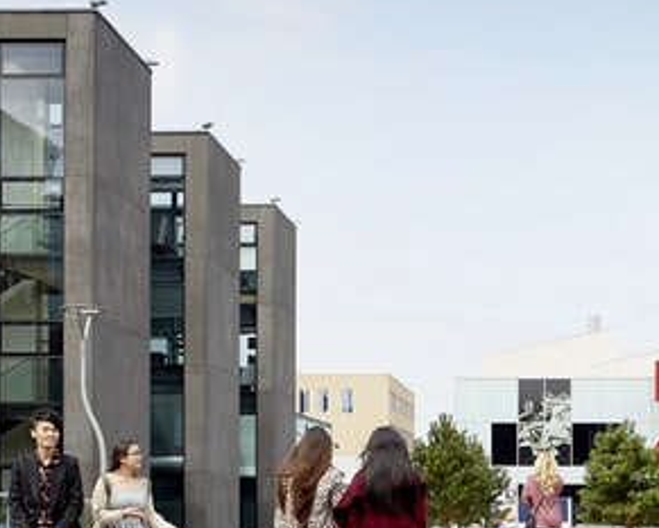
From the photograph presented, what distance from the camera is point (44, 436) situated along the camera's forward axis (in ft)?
41.3

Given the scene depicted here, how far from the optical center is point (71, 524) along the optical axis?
12.6 m

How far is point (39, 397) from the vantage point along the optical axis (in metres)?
35.8

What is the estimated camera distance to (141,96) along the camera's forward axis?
134ft

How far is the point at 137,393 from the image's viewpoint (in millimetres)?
40966

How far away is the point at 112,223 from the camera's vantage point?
37926 millimetres

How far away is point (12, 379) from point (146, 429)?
22.3 feet

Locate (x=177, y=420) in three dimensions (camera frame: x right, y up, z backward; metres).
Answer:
(-4.32, -4.48, -50.16)

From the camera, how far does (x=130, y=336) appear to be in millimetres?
39983

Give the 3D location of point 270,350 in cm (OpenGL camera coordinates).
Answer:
(-209, -310, -6266)

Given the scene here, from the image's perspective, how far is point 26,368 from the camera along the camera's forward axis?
35.8m

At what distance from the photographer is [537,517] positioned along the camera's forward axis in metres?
20.0

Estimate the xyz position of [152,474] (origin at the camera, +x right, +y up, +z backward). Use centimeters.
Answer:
(-494, -593, -4931)
